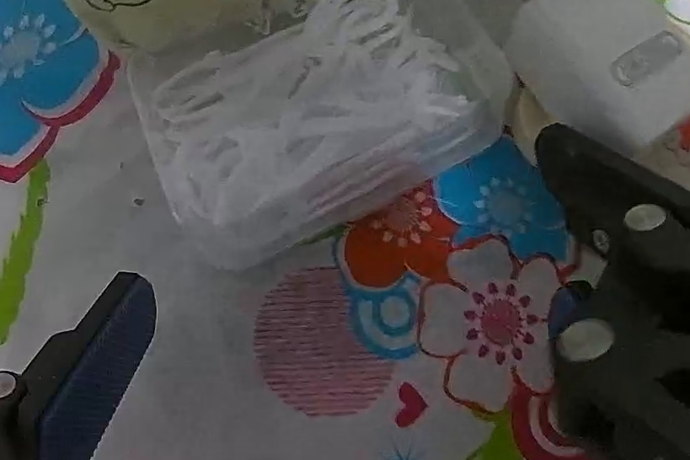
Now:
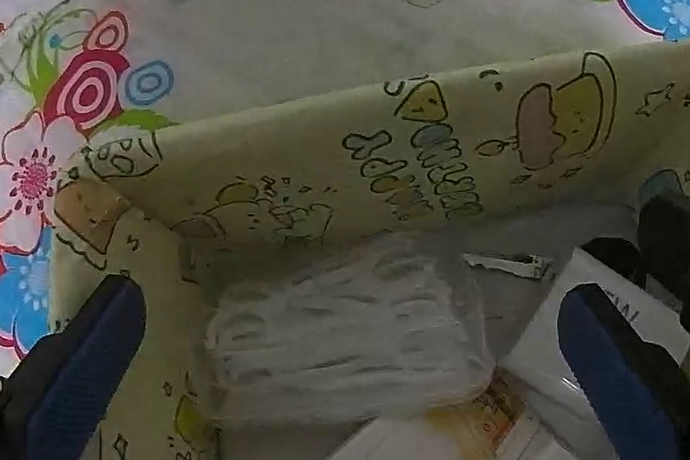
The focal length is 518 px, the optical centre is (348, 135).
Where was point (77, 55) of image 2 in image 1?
out of view
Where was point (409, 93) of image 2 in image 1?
out of view
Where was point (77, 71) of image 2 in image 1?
out of view
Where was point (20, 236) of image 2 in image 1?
out of view
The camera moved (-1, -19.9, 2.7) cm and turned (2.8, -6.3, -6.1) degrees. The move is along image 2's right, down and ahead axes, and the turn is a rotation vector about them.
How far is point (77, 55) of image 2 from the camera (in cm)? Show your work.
Match in image 1: out of view, so can't triangulate
Depth by eye ≈ 25.8 cm
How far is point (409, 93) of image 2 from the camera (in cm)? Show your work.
Match in image 1: out of view, so can't triangulate
Depth by eye ≈ 11.6 cm
